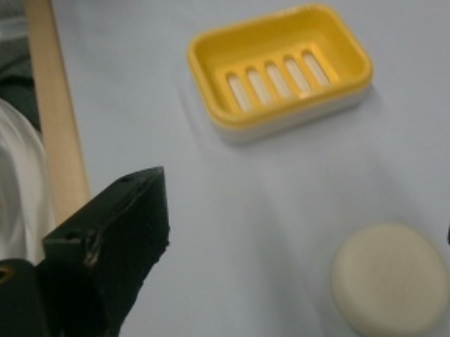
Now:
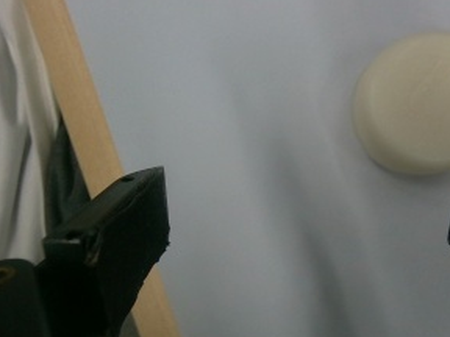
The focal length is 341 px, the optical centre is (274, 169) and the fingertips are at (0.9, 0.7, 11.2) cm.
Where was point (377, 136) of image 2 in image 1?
[354, 307]
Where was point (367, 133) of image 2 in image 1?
[346, 305]
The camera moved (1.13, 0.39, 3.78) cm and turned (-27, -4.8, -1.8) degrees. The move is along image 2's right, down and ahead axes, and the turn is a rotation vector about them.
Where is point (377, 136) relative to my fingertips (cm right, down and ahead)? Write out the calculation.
In image 1: (354, 307)
Lens distortion: small, but the shift is too small to rely on once the turn is undone
Depth by eye ≈ 15.3 cm
Right of the camera = (x - centre x) · depth / focal length = (377 - 274) · 15.3 / 341 = 4.6 cm
Down from the camera = (y - centre y) · depth / focal length = (136 - 169) · 15.3 / 341 = -1.5 cm
Offset = (right, down, depth) - fingertips = (4.6, -1.5, 15.3) - (0.9, 0.7, 11.2) = (3.7, -2.2, 4.1) cm
Between the fingers? no
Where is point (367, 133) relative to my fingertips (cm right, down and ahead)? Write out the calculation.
In image 1: (346, 305)
Lens distortion: small, but the shift is too small to rely on once the turn is undone
Depth by eye ≈ 15.6 cm
Right of the camera = (x - centre x) · depth / focal length = (367 - 274) · 15.6 / 341 = 4.3 cm
Down from the camera = (y - centre y) · depth / focal length = (133 - 169) · 15.6 / 341 = -1.6 cm
Offset = (right, down, depth) - fingertips = (4.3, -1.6, 15.6) - (0.9, 0.7, 11.2) = (3.4, -2.3, 4.4) cm
Between the fingers? no
